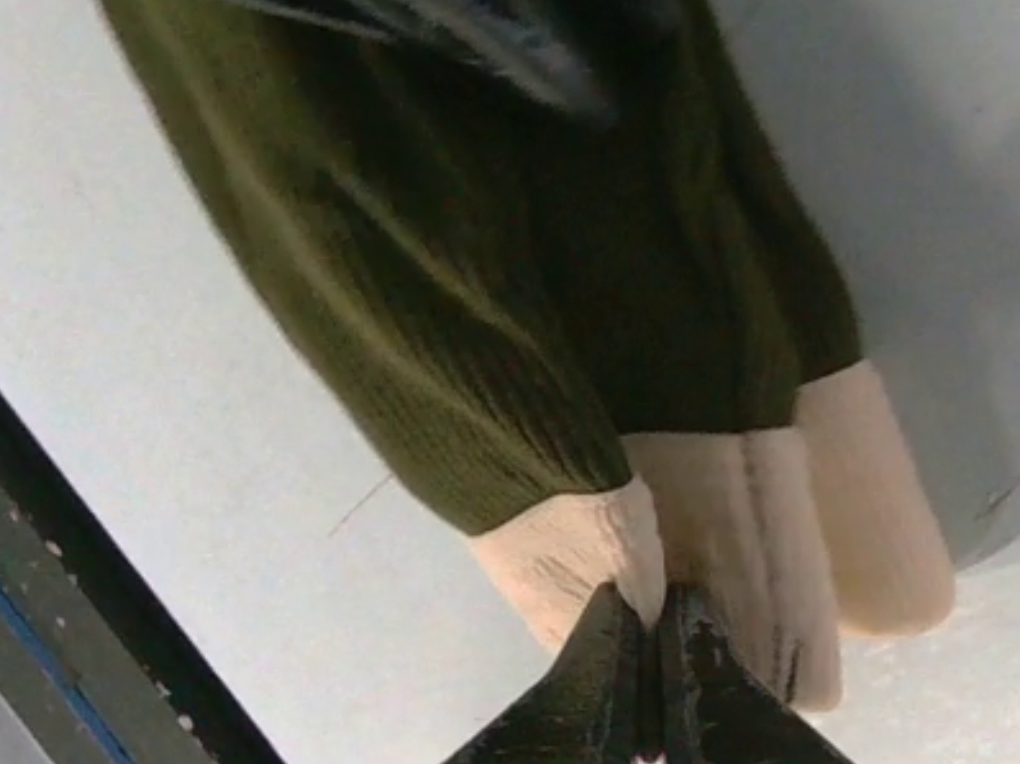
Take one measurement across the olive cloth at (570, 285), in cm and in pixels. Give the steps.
Actual span ≈ 6.9 cm
Edge pixels: (343, 401), (783, 177)
Apparent span = √((783 − 343)² + (401 − 177)²) = 494 px
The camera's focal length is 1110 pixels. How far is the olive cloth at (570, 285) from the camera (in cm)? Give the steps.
Depth = focal length × actual span ÷ apparent span = 1110 × 6.9 ÷ 494 = 15.5 cm
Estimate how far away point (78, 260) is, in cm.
25.5
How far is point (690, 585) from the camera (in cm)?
13.9
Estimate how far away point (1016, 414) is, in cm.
14.0
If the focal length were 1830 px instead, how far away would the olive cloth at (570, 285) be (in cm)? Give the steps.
Depth = focal length × actual span ÷ apparent span = 1830 × 6.9 ÷ 494 = 25.6 cm
